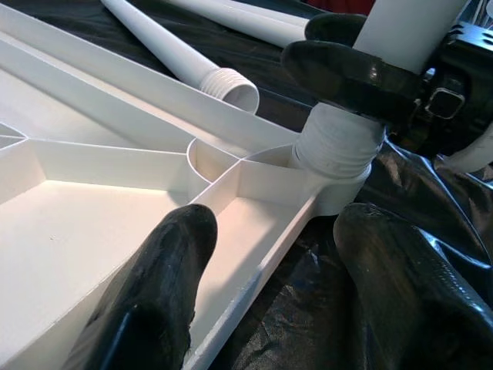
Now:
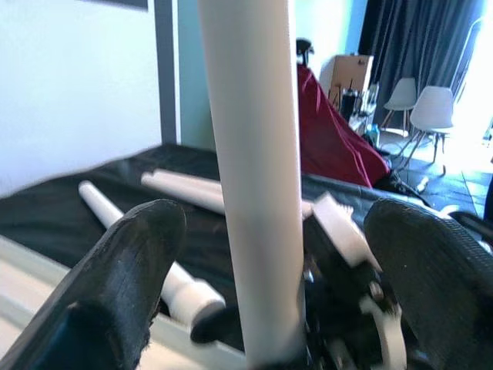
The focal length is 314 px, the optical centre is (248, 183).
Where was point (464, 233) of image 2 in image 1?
on the gripper
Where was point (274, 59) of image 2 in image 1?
out of view
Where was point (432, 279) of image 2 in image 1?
on the gripper
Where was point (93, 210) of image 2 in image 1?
[117, 14]
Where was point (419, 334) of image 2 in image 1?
on the gripper
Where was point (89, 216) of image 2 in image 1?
[113, 21]
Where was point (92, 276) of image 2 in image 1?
on the gripper
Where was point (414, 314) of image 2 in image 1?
on the gripper
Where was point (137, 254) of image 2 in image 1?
on the gripper
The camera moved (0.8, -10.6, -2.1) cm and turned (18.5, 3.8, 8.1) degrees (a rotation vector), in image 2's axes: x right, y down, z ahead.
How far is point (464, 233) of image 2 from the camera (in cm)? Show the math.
Same point in image 1: it moves with the camera, so can't triangulate
Estimated depth: about 7.1 cm
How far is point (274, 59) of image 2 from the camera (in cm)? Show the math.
Same point in image 1: out of view, so can't triangulate
Estimated depth: about 9.8 cm
